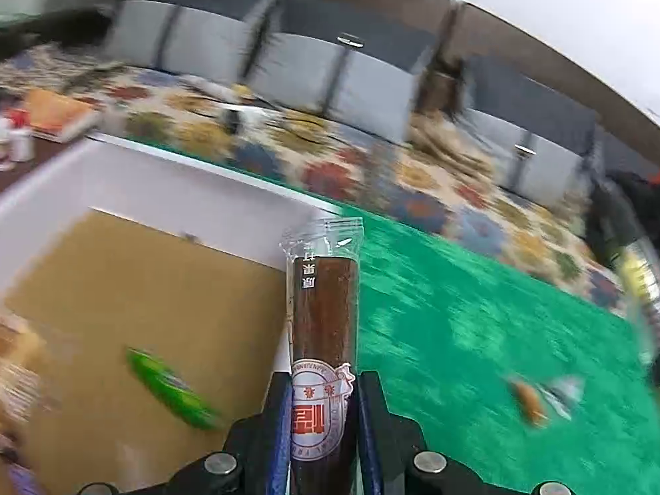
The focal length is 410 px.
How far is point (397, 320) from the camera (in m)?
0.513
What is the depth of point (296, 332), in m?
0.117
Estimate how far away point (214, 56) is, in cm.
119.4
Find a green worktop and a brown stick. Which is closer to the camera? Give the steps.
Green worktop: at (451, 328), depth ≈ 53.5 cm
Brown stick: at (323, 335), depth ≈ 11.3 cm
Comparison: 11.3 < 53.5
Answer: brown stick
